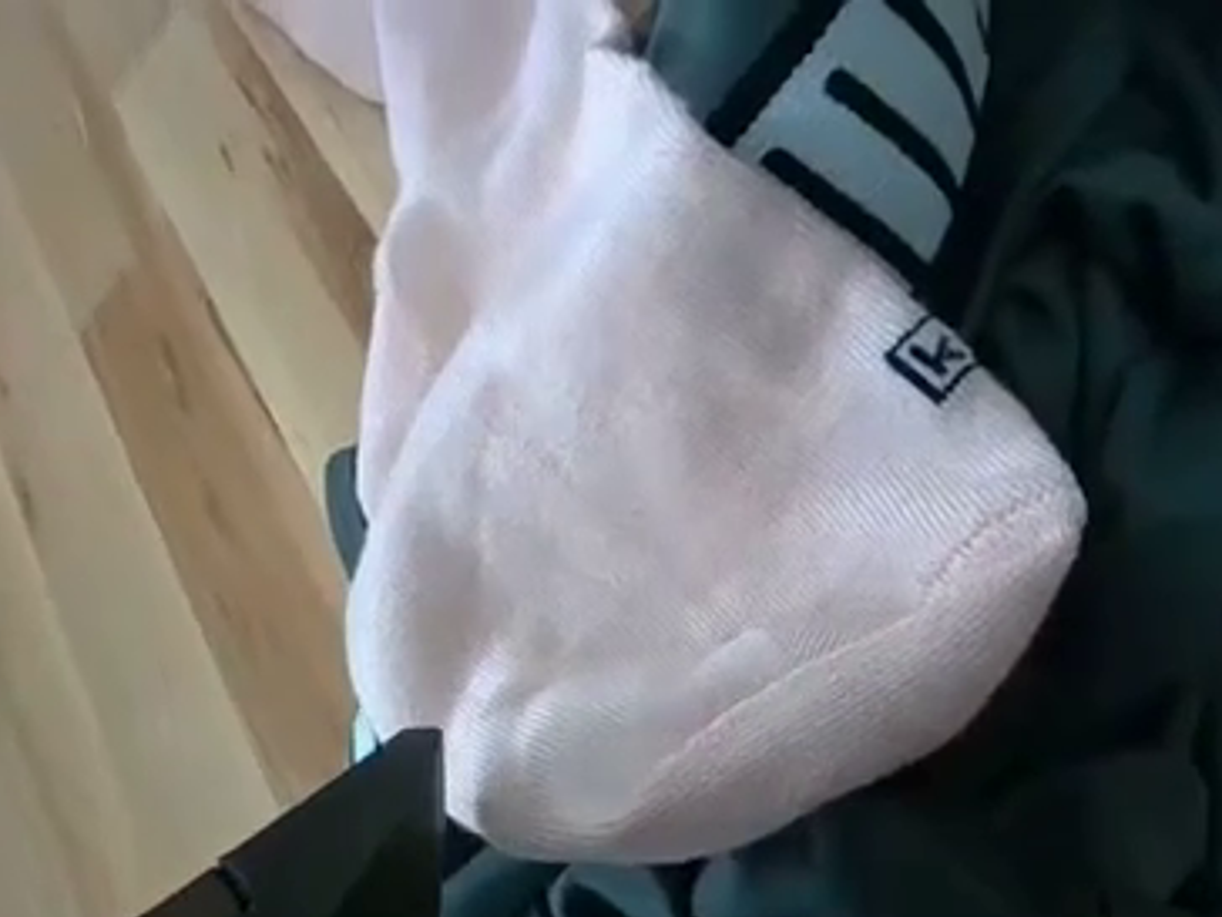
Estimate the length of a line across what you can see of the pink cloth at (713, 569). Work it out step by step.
Real size ≈ 7.9 cm
Endpoints: (653, 76), (746, 840)
Apparent size = √((746 − 653)² + (840 − 76)²) = 770 px
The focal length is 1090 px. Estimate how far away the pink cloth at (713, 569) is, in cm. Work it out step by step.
Depth = focal length × real size ÷ apparent size = 1090 × 7.9 ÷ 770 = 11.2 cm
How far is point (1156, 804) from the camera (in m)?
0.11
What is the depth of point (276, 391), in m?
0.26
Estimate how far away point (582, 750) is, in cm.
11.1
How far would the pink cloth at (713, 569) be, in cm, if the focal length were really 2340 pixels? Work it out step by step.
Depth = focal length × real size ÷ apparent size = 2340 × 7.9 ÷ 770 = 24.0 cm
